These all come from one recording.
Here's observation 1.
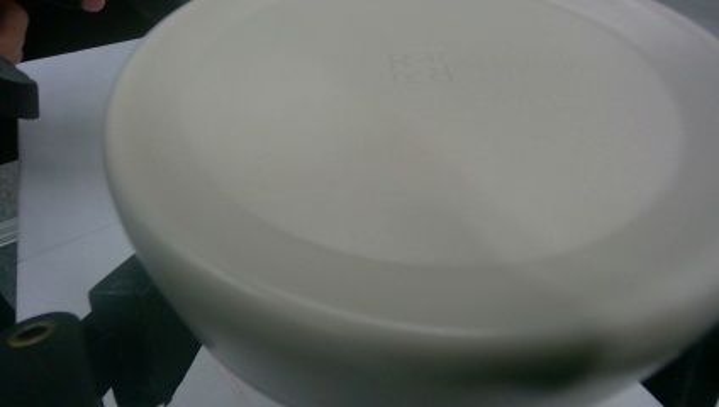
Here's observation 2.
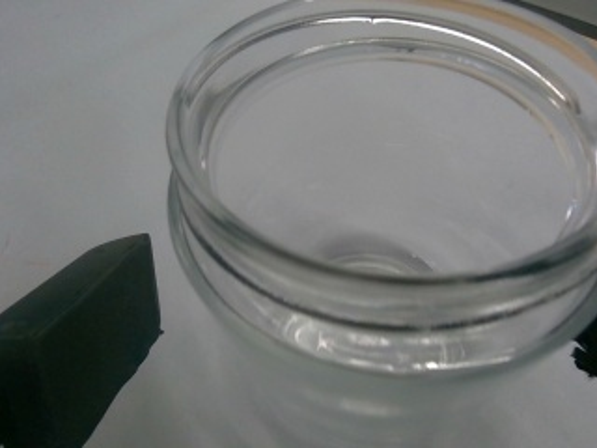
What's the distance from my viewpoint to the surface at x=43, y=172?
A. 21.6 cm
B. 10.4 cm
A.
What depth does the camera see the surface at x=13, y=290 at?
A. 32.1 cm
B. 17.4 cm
B.
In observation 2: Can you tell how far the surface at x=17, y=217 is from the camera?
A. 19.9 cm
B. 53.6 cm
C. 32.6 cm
A.
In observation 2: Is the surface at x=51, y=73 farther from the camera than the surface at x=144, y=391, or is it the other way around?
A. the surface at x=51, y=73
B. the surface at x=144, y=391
A.
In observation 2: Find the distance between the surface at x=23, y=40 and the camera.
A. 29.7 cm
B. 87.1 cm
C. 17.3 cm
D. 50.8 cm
A.
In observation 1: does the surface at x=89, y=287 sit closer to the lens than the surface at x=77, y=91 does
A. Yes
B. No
A.
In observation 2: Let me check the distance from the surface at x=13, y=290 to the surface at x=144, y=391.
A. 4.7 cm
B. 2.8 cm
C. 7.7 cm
C.
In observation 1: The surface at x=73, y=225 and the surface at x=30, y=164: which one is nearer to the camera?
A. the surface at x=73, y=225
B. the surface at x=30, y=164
A.
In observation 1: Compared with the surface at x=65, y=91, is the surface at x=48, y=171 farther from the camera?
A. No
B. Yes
A.
